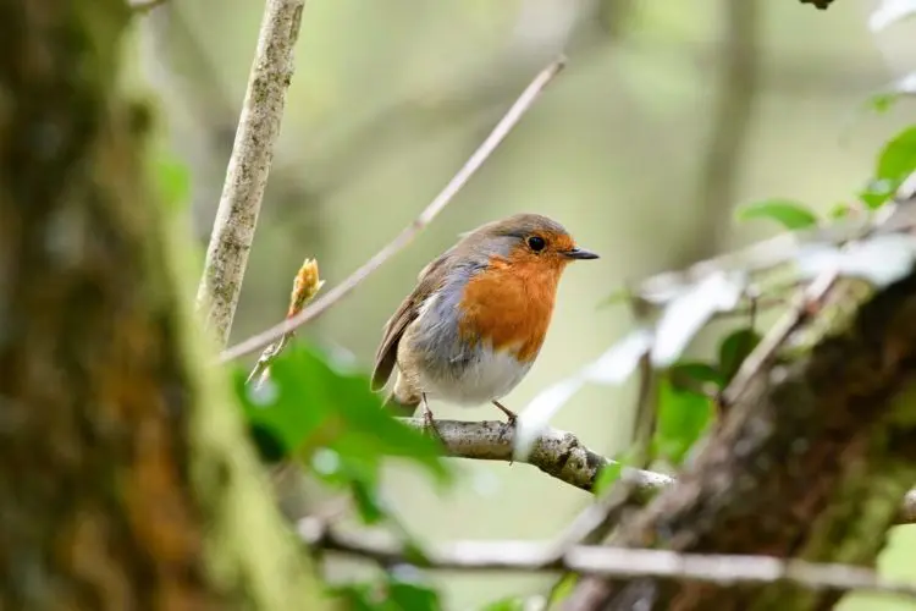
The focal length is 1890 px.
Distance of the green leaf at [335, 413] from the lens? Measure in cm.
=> 74.5 cm
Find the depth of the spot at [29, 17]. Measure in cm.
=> 70.6 cm
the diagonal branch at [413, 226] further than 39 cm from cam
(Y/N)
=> Y
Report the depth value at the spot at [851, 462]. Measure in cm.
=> 77.4 cm
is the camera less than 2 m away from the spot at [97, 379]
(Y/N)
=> Y
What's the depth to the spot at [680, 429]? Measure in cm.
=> 88.2 cm
